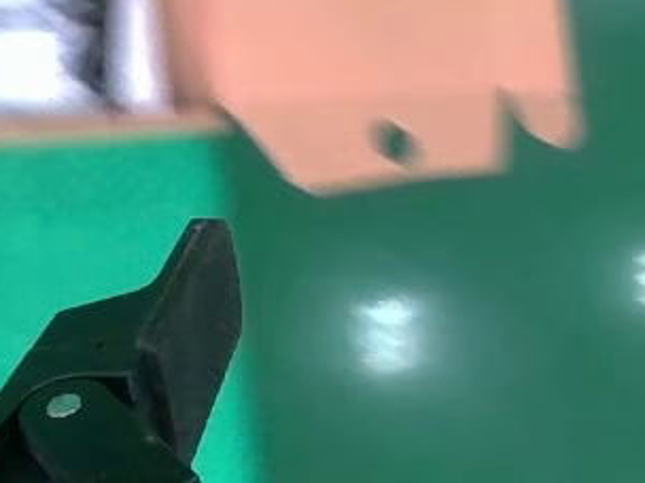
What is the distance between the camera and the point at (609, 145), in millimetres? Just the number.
680

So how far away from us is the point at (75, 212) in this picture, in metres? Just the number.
0.454

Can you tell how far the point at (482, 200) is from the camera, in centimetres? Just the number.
60.1

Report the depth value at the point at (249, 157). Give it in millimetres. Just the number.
506

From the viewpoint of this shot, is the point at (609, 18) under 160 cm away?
Yes

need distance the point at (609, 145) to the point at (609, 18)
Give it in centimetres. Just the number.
10.2

